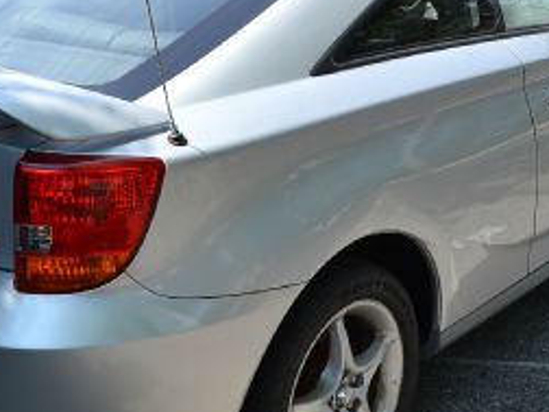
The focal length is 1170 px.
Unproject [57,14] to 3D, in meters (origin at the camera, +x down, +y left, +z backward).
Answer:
(-0.55, 0.62, -3.34)

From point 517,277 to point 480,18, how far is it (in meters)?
0.84

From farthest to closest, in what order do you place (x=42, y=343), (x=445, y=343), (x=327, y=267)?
1. (x=445, y=343)
2. (x=327, y=267)
3. (x=42, y=343)

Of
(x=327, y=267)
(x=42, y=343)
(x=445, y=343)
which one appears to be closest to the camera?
(x=42, y=343)

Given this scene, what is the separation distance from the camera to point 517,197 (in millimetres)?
3617

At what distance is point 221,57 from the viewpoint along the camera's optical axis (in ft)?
9.36

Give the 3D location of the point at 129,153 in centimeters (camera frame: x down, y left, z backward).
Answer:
(-11, 32, -254)

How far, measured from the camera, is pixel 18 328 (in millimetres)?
2507

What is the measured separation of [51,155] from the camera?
8.24 feet

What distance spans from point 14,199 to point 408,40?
4.29 feet

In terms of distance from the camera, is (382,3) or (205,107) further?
(382,3)

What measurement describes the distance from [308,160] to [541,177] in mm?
1192

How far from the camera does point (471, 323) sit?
11.8ft

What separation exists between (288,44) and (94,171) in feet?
2.31

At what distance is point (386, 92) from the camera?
3.10 metres

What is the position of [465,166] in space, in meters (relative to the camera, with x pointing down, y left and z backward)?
(-0.11, -0.54, -3.35)

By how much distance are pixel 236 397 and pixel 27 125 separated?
2.65ft

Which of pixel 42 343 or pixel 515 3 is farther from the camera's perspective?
pixel 515 3

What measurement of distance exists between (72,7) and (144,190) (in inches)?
40.6

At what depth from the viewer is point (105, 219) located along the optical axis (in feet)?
8.23

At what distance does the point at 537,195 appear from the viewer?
147 inches

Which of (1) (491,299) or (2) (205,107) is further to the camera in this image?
(1) (491,299)

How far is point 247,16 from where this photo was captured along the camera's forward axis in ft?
9.81
